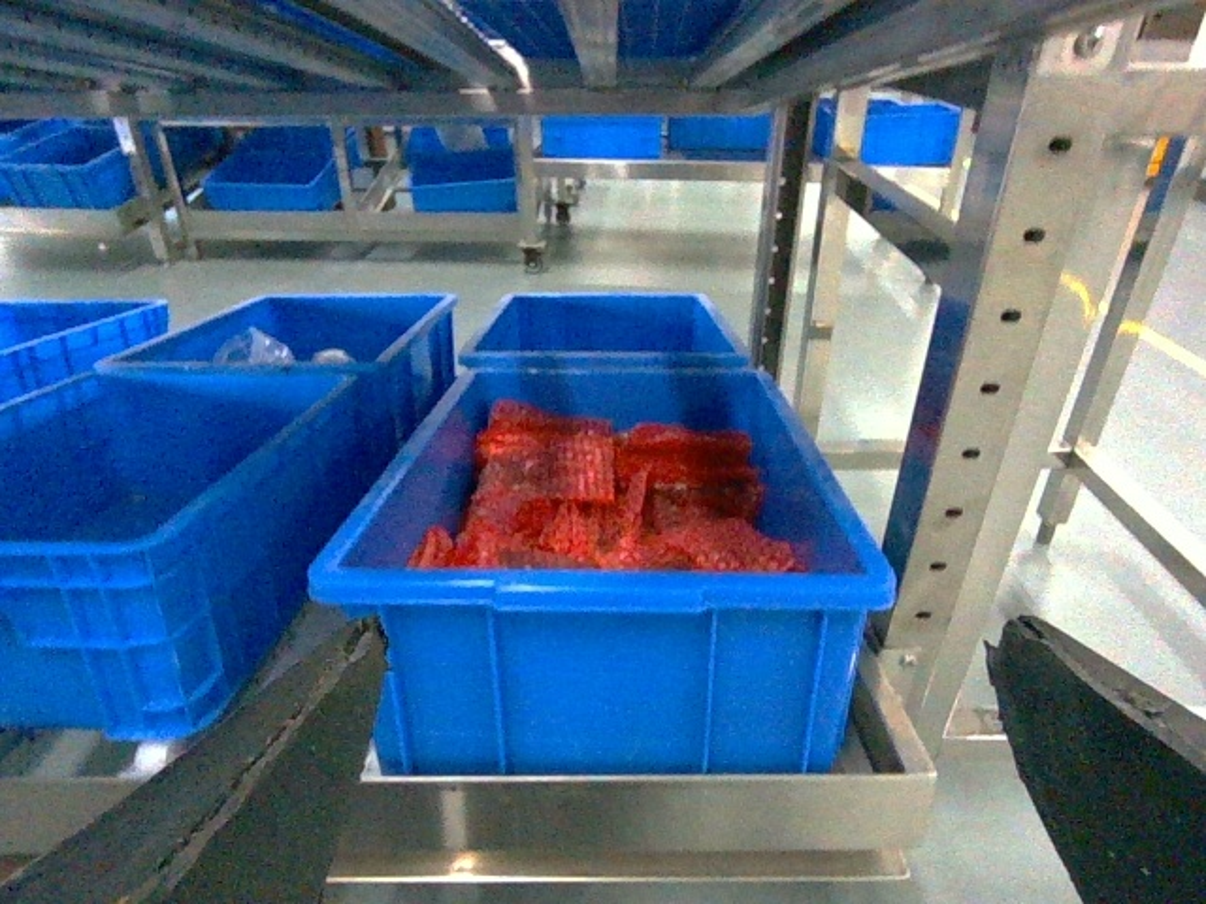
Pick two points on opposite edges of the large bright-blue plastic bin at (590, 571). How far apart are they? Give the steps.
True size ≈ 34.4 cm
Edges: (311, 571), (890, 571)
Apparent size = 890 - 311 = 579 px
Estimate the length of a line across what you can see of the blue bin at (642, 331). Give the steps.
True size ≈ 34.4 cm
Edges: (481, 331), (732, 331)
Apparent size = 732 - 481 = 251 px
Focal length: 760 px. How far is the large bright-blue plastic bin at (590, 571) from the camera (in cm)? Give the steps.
Depth = focal length · true size / apparent size = 760 · 34.4 / 579 = 45.2 cm
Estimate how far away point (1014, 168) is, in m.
0.417
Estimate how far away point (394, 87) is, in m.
1.076
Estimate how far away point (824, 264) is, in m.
1.076
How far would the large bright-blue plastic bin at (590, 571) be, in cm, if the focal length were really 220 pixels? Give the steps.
Depth = focal length · true size / apparent size = 220 · 34.4 / 579 = 13.1 cm
